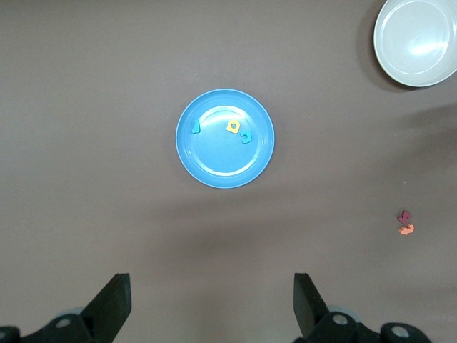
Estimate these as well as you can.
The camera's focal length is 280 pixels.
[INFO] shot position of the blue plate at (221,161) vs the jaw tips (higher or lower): Higher
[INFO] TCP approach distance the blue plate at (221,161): 42.1 centimetres
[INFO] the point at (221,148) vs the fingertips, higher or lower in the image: Higher
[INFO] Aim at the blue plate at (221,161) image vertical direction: Up
